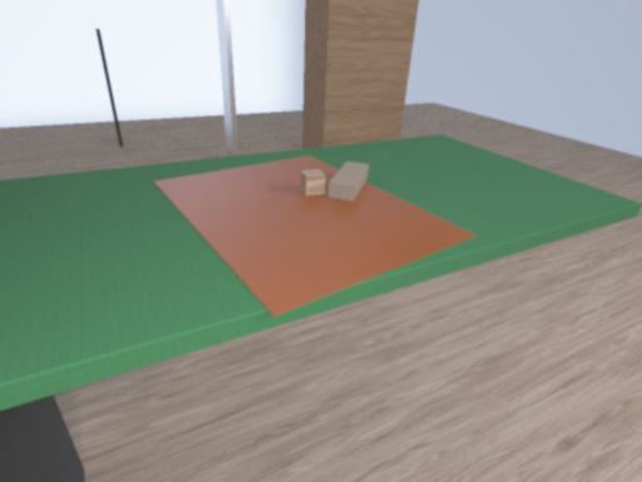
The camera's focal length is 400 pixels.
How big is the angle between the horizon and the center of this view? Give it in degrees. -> 29
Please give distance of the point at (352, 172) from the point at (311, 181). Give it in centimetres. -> 8.3
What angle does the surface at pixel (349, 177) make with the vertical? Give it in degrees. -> 89
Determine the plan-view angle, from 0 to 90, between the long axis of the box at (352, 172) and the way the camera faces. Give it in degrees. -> 16
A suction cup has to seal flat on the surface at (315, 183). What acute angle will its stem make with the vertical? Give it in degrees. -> 89
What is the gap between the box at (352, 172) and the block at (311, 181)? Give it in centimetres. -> 1.1
